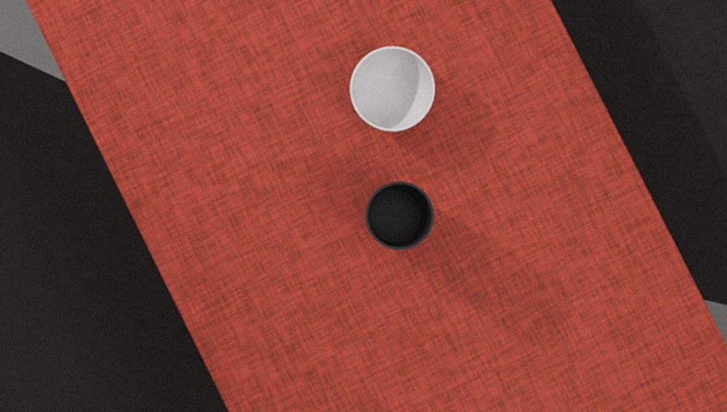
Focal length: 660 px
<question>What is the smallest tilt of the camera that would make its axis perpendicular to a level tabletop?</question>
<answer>1°</answer>
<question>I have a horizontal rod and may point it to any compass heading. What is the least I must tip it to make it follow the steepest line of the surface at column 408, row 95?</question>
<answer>1°</answer>
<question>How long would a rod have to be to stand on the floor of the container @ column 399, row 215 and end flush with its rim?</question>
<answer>121 mm</answer>
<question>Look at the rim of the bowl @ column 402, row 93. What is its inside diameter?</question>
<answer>103 mm</answer>
